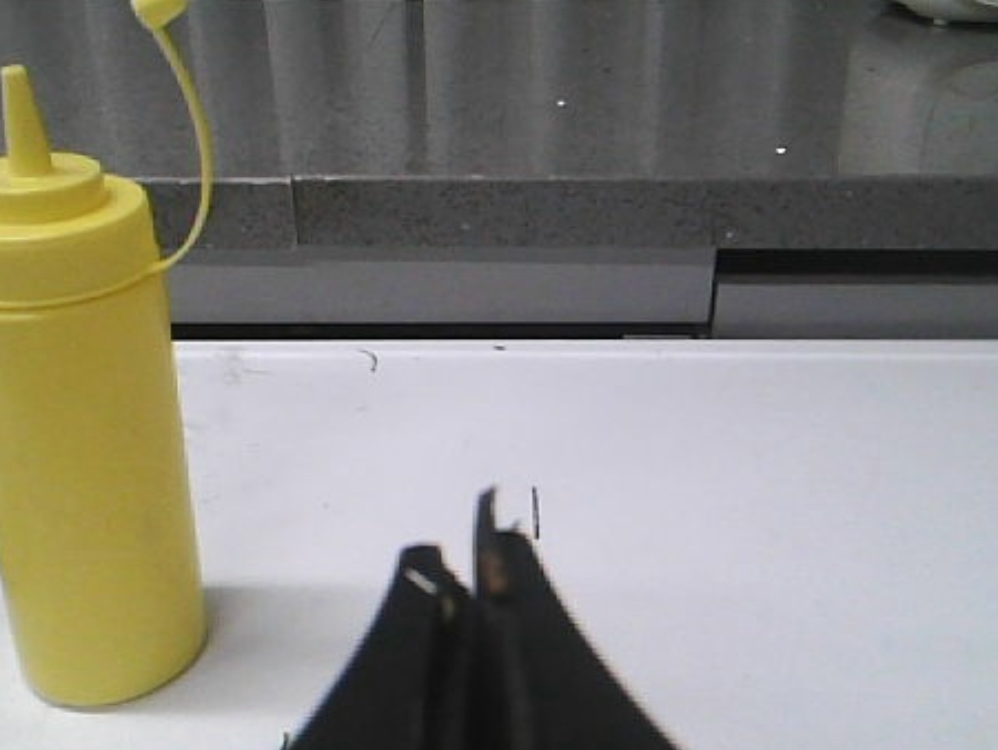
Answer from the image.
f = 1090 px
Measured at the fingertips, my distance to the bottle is 21.9 cm.
